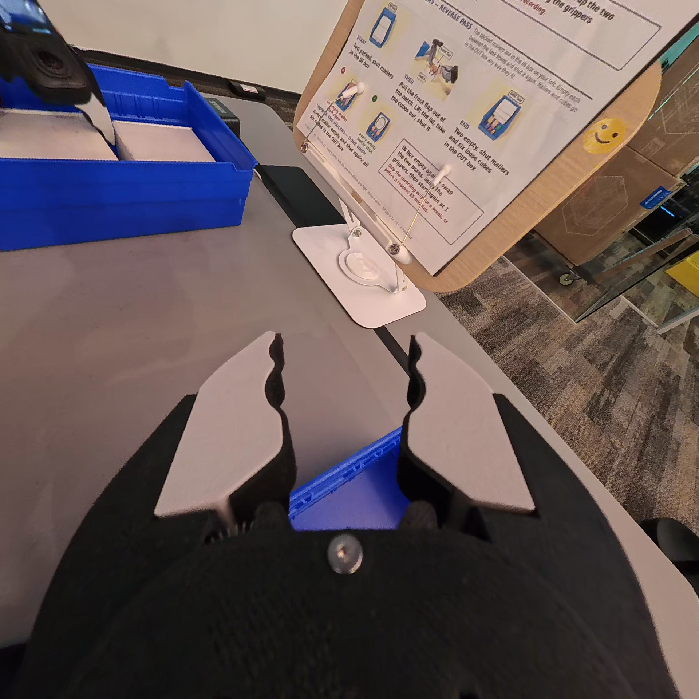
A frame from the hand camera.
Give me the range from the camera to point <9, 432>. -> Somewhere near 23.2 centimeters.
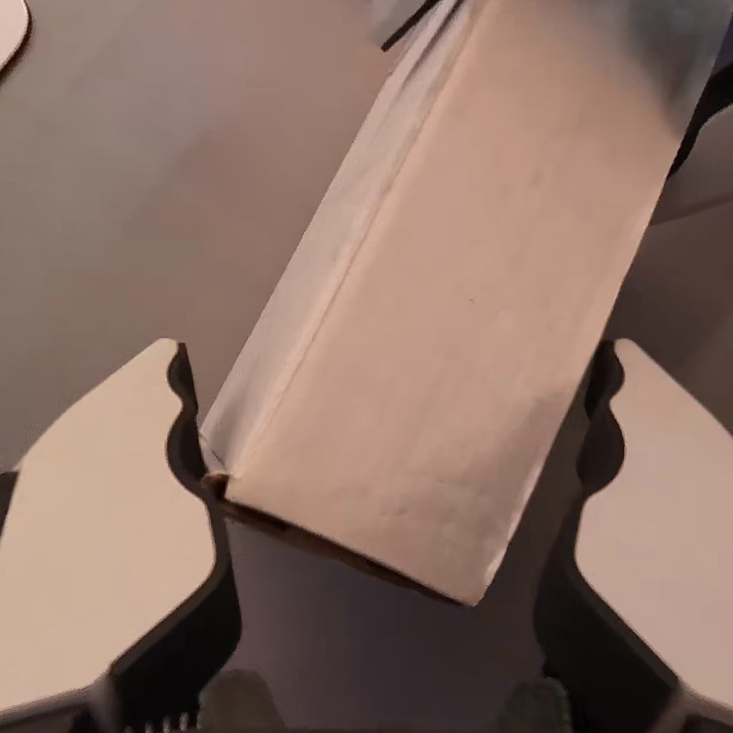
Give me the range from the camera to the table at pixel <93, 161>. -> Somewhere near 27.2 centimeters.
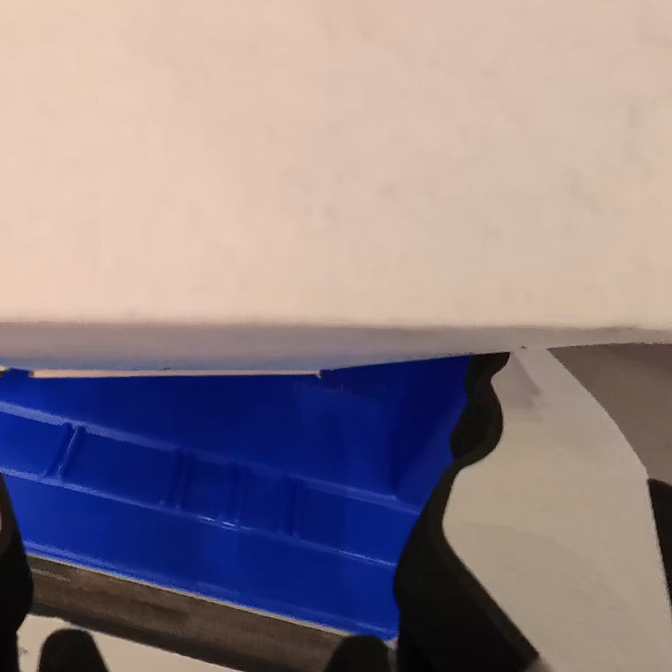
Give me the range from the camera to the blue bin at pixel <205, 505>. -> Somewhere near 21.1 centimeters.
